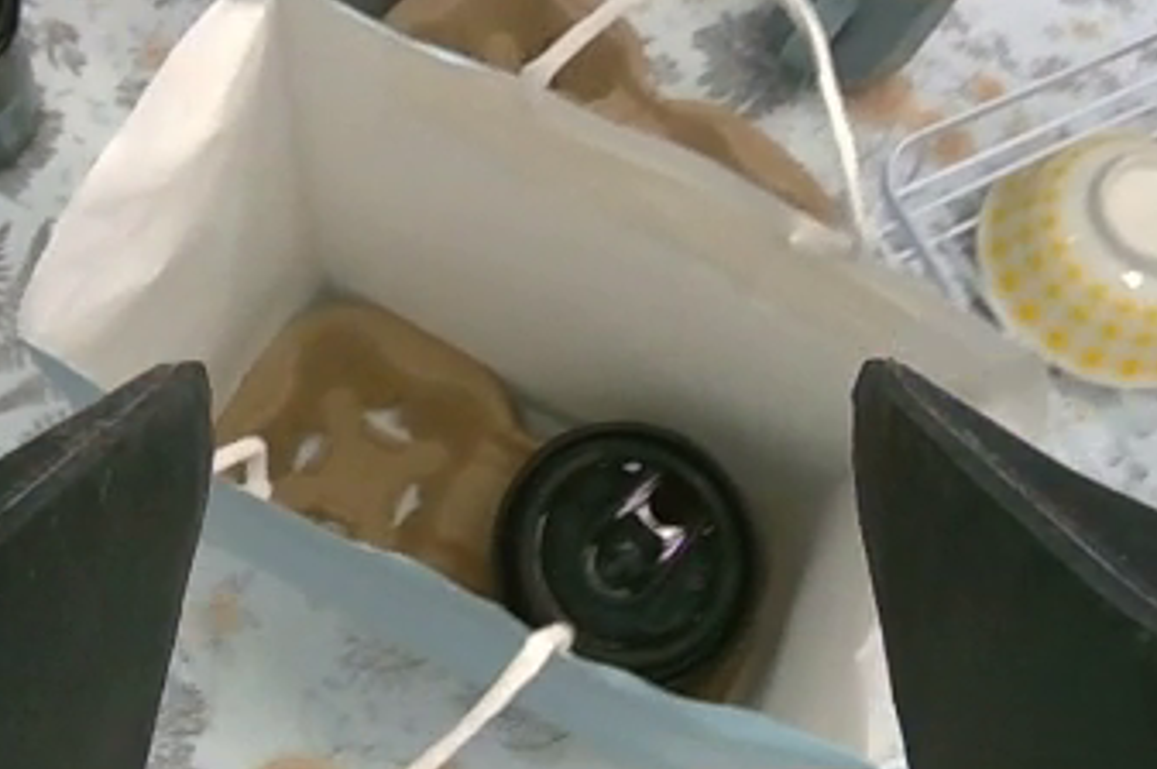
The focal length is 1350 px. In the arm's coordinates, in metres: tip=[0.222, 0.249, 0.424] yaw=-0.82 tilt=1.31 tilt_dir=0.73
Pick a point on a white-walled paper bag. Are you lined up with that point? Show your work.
White-walled paper bag: at (307, 156)
Going straight down, the gripper lands at: (492, 616)
Error right in the image ≈ -0.057 m
Error up in the image ≈ 0.147 m
Image right, in the arm's axes = (cos(yaw), sin(yaw)) = (cos(-0.82), sin(-0.82)) = (0.682, -0.731)
Image up, in the arm's axes = (-sin(yaw), cos(yaw)) = (0.731, 0.682)
Move = error right · image right + error up · image up = -0.057 · (0.682, -0.731) + 0.147 · (0.731, 0.682) = (0.069, 0.142) m
Goal = tip + move = (0.222, 0.249) + (0.069, 0.142) = (0.291, 0.391) m
Length of the move = √(0.069² + 0.142²) = 0.158 m
Lined up (within 0.02 m)? 0.158 ≥ 0.02, so no
